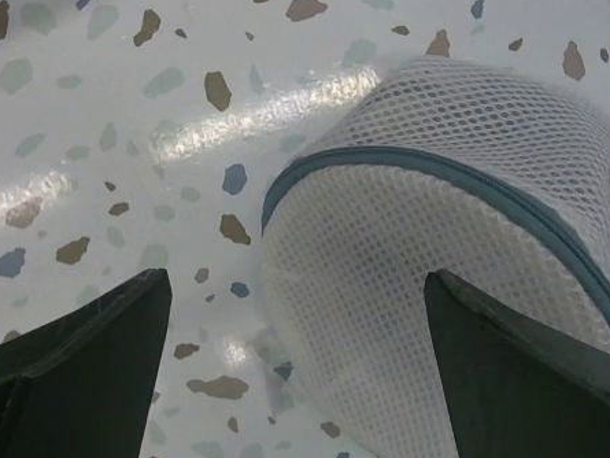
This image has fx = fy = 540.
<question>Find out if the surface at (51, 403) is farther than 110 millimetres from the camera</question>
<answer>No.</answer>
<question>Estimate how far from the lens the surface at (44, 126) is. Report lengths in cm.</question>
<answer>26.7 centimetres.</answer>
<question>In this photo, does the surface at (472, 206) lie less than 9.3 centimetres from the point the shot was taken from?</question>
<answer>No.</answer>
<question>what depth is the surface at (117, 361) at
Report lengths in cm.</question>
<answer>11.0 centimetres.</answer>
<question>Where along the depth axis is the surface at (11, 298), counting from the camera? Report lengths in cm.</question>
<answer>27.0 centimetres.</answer>
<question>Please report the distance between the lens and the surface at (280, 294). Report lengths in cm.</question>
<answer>25.4 centimetres.</answer>
